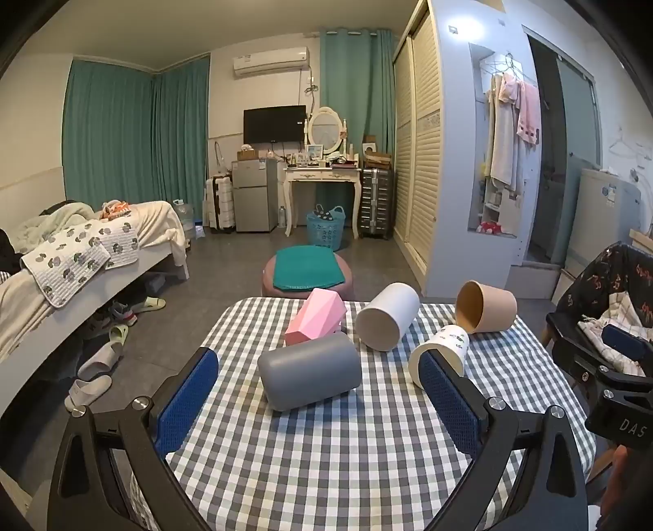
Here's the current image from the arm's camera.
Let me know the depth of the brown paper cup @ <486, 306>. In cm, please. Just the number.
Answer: 31.3
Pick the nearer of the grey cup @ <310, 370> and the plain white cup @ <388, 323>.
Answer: grey cup
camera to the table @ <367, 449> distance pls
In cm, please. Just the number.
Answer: 20.7
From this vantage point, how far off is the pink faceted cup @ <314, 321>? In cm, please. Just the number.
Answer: 33.1
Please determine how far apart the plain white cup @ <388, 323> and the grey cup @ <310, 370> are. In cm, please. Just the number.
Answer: 13.1
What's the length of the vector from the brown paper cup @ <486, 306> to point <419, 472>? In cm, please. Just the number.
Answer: 25.3
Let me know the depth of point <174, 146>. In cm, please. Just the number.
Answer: 270.1
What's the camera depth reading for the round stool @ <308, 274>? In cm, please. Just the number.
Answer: 67.5
